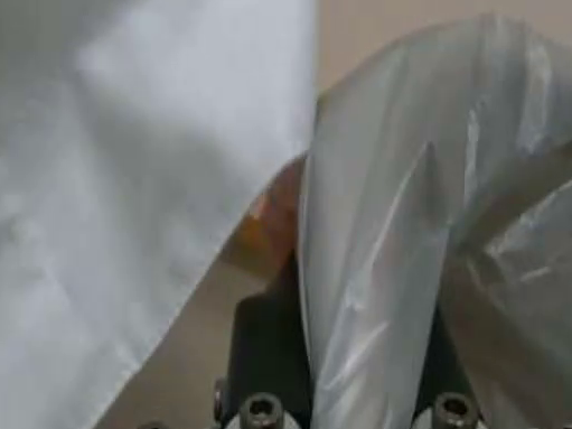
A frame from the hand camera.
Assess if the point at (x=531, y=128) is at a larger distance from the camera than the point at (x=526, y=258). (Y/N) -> N
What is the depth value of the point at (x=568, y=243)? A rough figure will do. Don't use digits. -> five inches
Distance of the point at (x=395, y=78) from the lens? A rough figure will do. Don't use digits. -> four inches
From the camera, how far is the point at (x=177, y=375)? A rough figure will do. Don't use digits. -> fourteen inches
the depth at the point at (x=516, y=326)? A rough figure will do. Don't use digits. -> six inches
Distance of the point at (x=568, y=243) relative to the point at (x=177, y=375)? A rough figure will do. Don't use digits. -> ten inches
